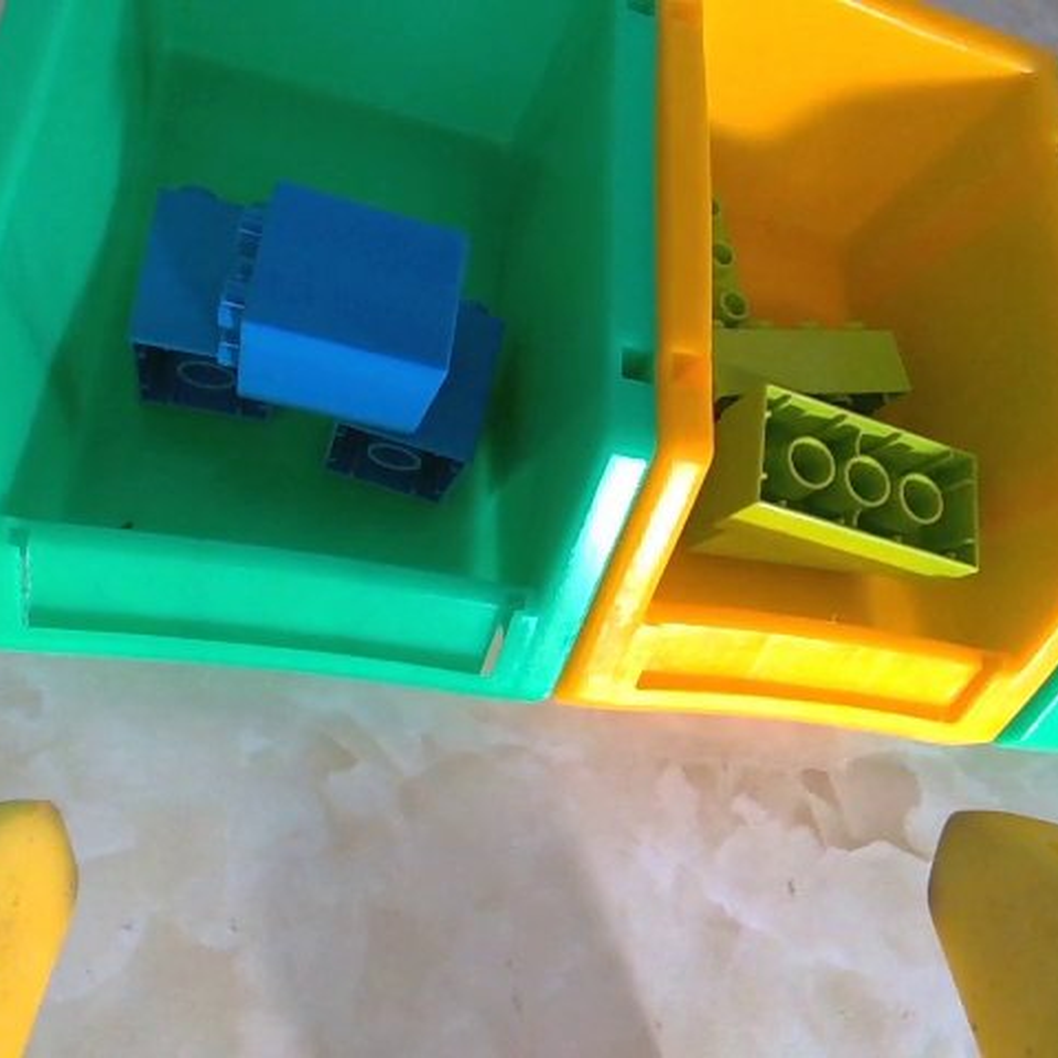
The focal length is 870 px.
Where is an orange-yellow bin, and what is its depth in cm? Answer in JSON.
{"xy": [884, 153], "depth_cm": 25.3}
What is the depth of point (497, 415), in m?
0.22
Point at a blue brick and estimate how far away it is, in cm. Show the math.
Position in the image: (355, 285)
Edge pixels: (328, 414), (376, 210)
Span in the image = √((376 − 328)² + (414 − 210)²) = 210 px
Actual span ≈ 4.0 cm
Distance from the camera = focal length × actual span / span in the image = 870 × 4.0 / 210 = 16.6 cm
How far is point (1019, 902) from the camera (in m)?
0.08
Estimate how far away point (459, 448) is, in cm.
19.3
